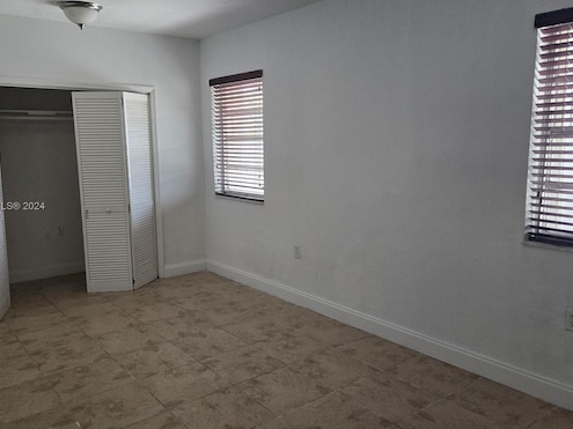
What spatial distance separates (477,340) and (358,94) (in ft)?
6.17

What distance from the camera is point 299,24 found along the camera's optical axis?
3.96m

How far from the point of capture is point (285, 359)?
324 centimetres

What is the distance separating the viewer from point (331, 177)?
3.84 m

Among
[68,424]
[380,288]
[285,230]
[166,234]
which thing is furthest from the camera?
[166,234]

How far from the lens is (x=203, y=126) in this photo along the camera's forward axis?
5.28 metres

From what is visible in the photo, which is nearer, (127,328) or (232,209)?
(127,328)

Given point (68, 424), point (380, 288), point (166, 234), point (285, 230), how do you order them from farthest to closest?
point (166, 234) > point (285, 230) > point (380, 288) > point (68, 424)

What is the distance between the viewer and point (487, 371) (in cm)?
297

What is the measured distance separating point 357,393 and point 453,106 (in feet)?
6.02

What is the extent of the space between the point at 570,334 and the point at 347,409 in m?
1.26

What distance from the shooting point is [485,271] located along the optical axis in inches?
115

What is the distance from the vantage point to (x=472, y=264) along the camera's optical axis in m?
2.98

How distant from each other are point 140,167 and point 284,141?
1.56m

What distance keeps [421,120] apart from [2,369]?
3.23 metres

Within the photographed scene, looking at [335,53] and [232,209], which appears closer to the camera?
[335,53]

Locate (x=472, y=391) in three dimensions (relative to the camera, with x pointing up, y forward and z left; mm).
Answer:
(-1029, 2825, -1081)

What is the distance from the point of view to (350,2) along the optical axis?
3523 millimetres

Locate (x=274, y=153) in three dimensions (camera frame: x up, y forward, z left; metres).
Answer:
(0.57, 4.38, 0.11)

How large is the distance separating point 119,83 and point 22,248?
2.12 metres

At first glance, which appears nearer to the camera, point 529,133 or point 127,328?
point 529,133

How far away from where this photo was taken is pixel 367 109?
138 inches

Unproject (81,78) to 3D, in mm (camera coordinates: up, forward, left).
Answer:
(1307, 4447, 1960)
